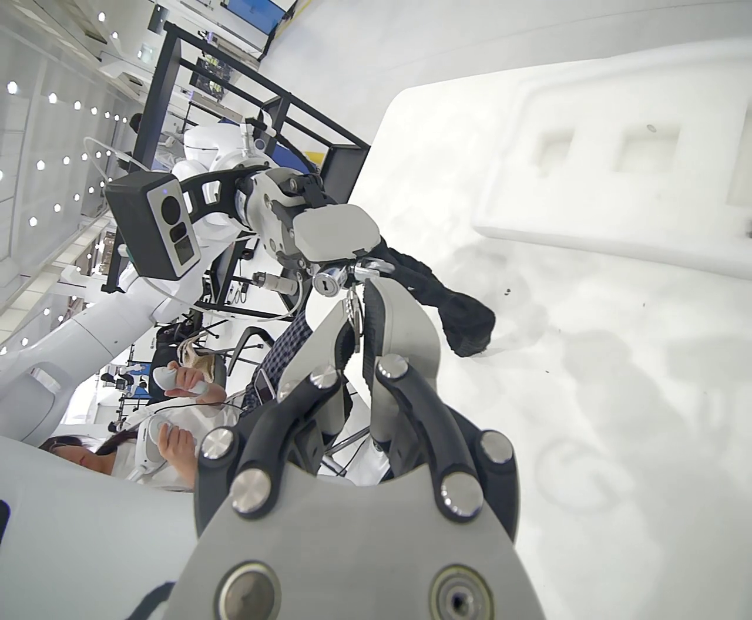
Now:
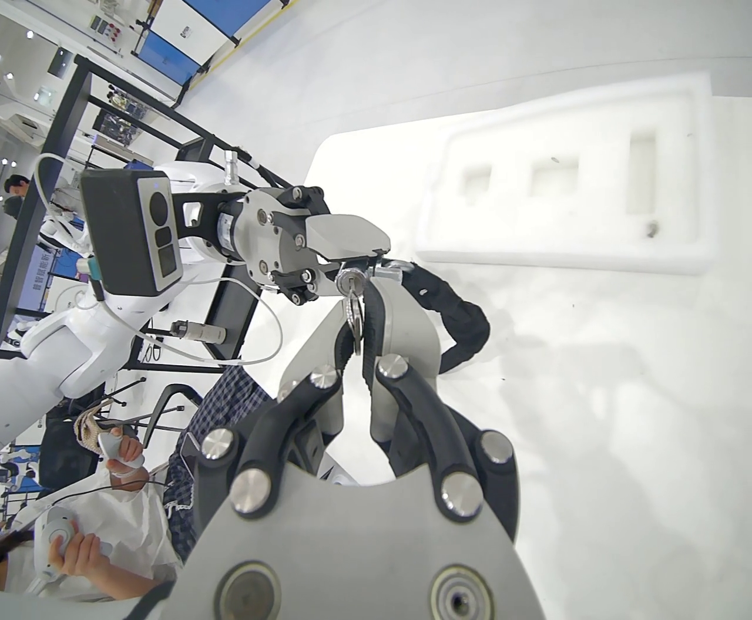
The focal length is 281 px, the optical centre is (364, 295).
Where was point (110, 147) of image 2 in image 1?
[205, 103]
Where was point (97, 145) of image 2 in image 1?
[194, 101]
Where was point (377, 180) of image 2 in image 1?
[445, 142]
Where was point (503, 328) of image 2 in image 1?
[558, 318]
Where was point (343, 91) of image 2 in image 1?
[427, 32]
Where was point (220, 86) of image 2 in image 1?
[304, 32]
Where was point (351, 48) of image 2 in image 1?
out of view
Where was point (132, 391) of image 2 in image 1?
[223, 327]
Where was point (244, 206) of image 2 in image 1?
moved
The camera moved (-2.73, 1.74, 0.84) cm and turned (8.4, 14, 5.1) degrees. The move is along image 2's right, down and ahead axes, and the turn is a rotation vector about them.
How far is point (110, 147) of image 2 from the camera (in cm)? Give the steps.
Match in image 1: (205, 103)
Lens distortion: too large to triangulate
Depth by eye: about 480.2 cm
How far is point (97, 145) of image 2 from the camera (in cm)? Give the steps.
Match in image 1: (194, 101)
Lens distortion: too large to triangulate
Depth by eye: about 462.9 cm
